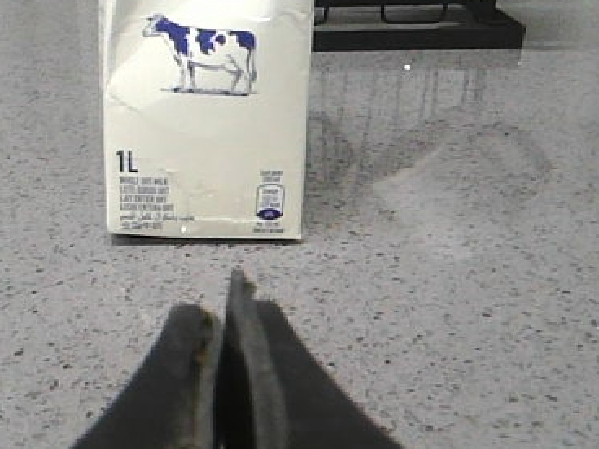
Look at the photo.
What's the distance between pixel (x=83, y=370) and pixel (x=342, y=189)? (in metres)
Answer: 0.152
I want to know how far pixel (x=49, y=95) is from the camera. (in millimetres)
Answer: 443
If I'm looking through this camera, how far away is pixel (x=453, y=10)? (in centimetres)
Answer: 62.4
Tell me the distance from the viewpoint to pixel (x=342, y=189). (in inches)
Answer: 13.7
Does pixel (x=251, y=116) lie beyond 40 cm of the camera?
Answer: No.
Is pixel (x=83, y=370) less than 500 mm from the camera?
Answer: Yes.
